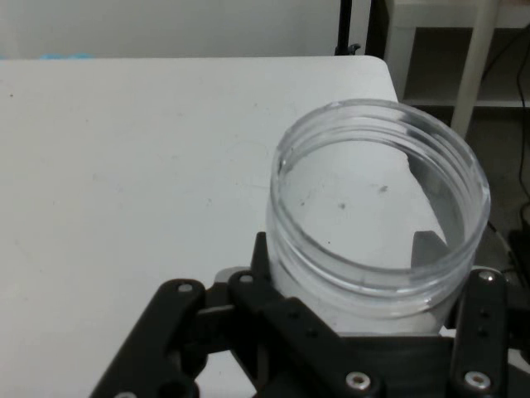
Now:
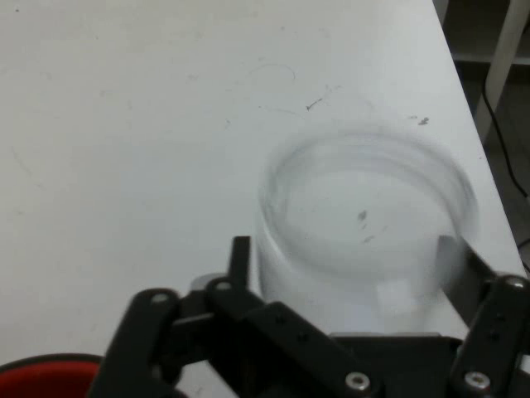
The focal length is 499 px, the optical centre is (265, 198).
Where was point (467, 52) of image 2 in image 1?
[430, 98]
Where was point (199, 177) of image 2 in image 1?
[185, 255]
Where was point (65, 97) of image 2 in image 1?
[59, 182]
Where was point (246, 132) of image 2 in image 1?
[225, 209]
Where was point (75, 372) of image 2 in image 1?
out of view
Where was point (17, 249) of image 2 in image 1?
[24, 334]
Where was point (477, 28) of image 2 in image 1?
[440, 73]
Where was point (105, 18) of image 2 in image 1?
[93, 101]
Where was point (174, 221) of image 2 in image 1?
hidden
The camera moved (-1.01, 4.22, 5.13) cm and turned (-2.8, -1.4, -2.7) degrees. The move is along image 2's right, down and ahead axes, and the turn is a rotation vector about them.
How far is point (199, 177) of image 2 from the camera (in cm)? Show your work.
Same point in image 1: (185, 255)
Lens distortion: small
With the camera's turn undone = (185, 255) rotated by (2.8, 1.4, 2.7) degrees = (196, 227)
Parallax in y = 227 - 177 = 50 px
Pixels from centre = 227 - 198 = 29 px
Depth = (focal length × move down - pixels from centre × move ahead) / parallax = (499 × 4.22 - 29 × 5.13) / 50 = (2105.78 - 148.77) / 50 = 1957.01 / 50 = 39.1 cm
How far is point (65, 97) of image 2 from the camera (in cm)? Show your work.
Same point in image 1: (59, 182)
Lens distortion: small
With the camera's turn undone = (59, 182) rotated by (2.8, 1.4, 2.7) degrees = (74, 148)
Parallax in y = 148 - 97 = 51 px
Pixels from centre = 148 - 198 = -50 px
Depth = (focal length × move down - pixels from centre × move ahead) / parallax = (499 × 4.22 - (-50) × 5.13) / 51 = (2105.78 - (-256.5)) / 51 = 2362.28 / 51 = 46.3 cm
